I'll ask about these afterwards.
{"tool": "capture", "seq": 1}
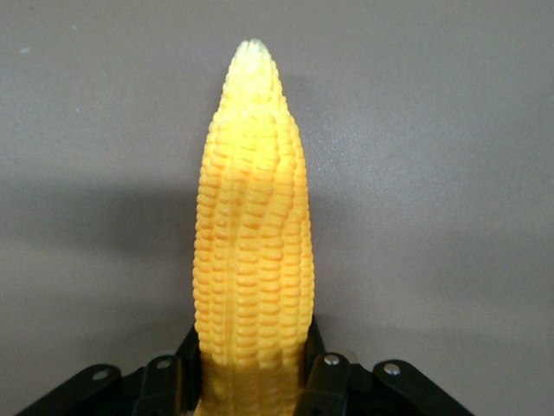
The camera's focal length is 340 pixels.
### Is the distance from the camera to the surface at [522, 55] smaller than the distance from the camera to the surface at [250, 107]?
Nope

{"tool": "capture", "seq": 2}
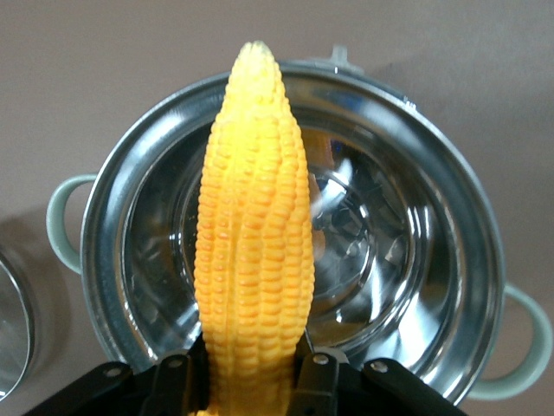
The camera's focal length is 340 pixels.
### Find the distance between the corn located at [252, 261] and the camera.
5 in

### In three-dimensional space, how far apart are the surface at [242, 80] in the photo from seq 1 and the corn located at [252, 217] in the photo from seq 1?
2 in

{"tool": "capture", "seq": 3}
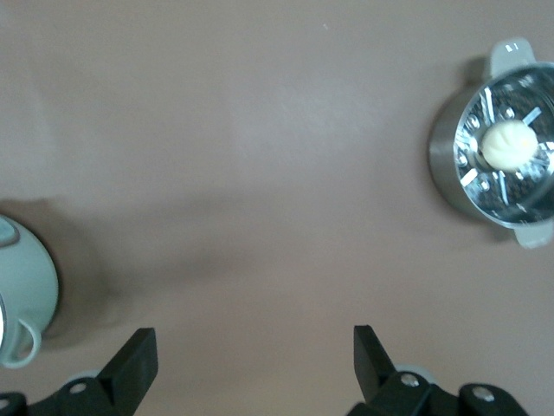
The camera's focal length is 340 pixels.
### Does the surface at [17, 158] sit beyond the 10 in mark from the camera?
Yep

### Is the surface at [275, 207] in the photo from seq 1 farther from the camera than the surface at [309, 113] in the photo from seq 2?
Nope

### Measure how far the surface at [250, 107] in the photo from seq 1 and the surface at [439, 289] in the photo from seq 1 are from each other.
5 in

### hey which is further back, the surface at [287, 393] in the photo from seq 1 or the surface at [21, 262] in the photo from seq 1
The surface at [21, 262] in the photo from seq 1

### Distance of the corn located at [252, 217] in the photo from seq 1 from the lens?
5 in

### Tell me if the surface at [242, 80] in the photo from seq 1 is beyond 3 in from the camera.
Yep

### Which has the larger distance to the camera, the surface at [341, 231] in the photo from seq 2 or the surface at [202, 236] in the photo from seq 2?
The surface at [341, 231] in the photo from seq 2

